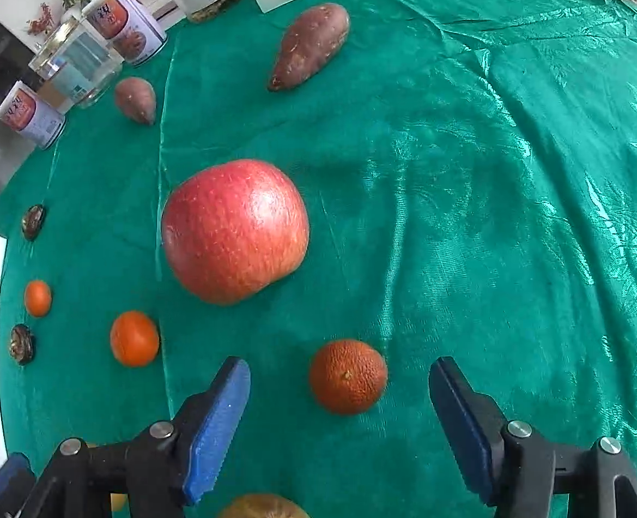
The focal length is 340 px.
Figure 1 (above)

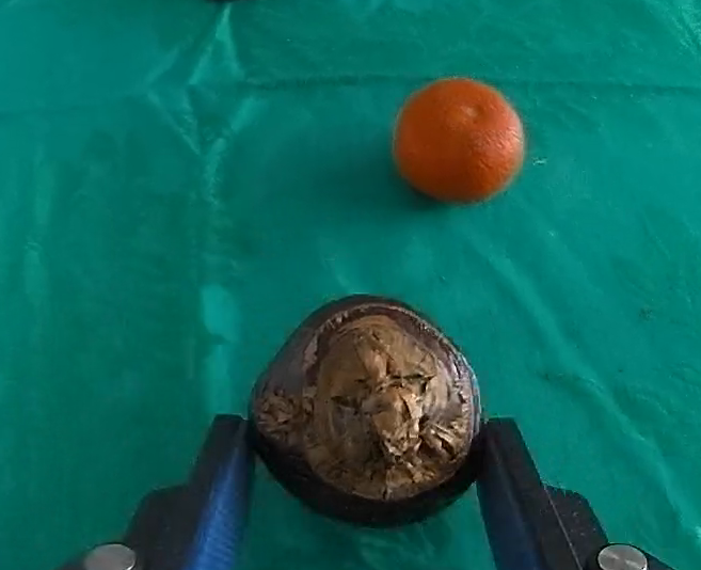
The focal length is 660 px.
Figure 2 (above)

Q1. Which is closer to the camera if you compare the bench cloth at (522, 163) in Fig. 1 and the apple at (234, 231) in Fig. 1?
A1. The apple

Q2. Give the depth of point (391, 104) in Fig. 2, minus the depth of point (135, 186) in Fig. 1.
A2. -0.045 m

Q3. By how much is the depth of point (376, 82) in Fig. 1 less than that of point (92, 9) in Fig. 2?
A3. 0.032 m

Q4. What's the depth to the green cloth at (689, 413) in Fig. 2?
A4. 0.144 m

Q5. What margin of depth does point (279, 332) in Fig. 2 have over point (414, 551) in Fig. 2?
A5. 0.027 m

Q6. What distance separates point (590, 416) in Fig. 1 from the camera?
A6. 0.101 m

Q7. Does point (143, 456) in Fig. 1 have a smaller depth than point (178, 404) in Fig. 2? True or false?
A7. True

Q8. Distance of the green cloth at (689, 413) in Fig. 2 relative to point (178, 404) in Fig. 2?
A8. 0.121 m

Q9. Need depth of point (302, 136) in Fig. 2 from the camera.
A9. 0.190 m

